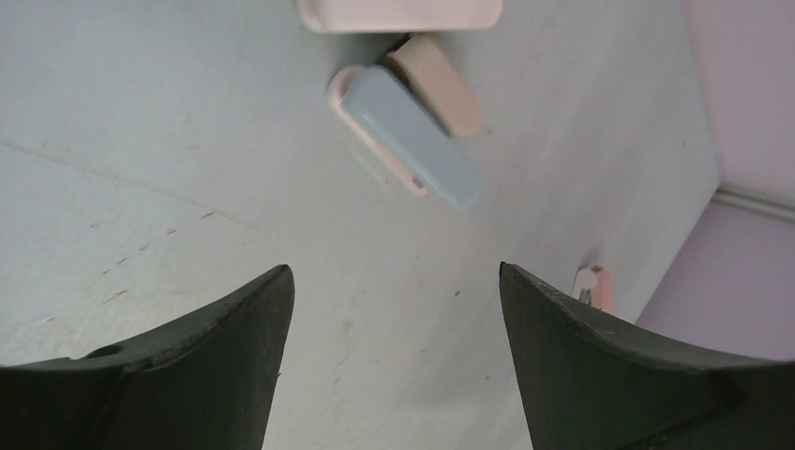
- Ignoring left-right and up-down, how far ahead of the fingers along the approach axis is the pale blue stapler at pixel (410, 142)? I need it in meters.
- About 0.097 m
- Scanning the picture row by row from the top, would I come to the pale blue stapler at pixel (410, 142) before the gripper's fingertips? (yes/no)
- Yes
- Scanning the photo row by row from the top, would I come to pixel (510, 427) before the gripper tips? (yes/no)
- No
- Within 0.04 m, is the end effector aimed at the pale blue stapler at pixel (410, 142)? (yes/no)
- Yes
